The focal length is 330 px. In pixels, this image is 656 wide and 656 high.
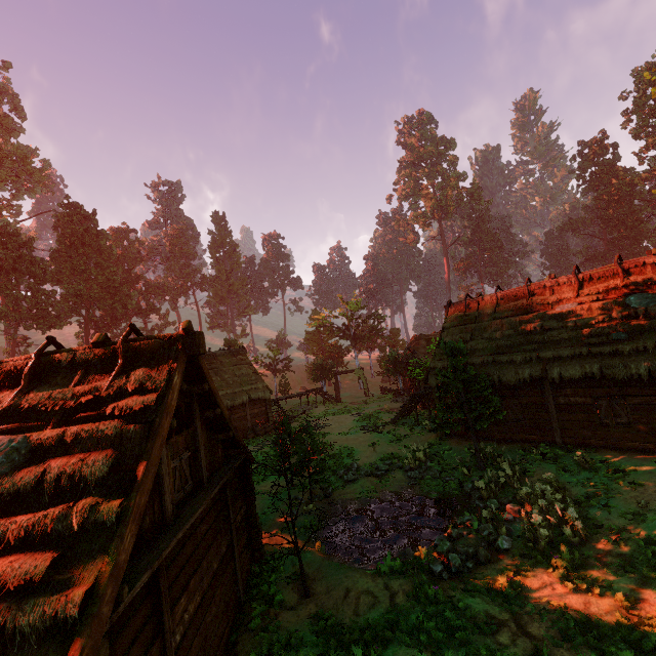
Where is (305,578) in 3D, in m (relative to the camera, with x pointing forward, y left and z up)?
(9.81, 0.66, -7.50)

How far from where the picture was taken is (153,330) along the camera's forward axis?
52.0 metres

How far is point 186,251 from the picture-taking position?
61656 mm

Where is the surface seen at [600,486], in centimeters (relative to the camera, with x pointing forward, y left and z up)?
(1165, -966, -562)

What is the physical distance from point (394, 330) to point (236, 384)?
1396 inches

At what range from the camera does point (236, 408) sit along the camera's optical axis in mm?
27469

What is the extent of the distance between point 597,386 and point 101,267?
5526cm

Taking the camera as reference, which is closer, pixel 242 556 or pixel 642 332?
pixel 242 556

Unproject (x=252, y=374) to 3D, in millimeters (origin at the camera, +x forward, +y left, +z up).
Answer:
(30281, 6955, -4306)

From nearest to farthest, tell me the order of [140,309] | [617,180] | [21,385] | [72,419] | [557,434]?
[72,419] → [21,385] → [557,434] → [140,309] → [617,180]

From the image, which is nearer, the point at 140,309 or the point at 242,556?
the point at 242,556

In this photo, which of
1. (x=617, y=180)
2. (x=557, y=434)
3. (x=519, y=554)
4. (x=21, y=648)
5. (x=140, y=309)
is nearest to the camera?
(x=21, y=648)

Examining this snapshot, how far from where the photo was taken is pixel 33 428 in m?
6.47

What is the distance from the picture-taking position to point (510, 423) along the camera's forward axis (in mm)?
16484

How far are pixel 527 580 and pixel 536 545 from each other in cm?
138

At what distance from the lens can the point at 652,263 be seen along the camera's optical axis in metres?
14.8

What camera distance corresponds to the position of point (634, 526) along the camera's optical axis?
9445 mm

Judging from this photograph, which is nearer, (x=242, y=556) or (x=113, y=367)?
(x=113, y=367)

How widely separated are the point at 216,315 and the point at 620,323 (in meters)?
62.0

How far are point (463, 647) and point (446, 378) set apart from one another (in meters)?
9.78

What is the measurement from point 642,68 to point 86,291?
92457 mm

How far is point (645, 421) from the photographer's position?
12781mm

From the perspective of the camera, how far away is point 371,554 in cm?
1178
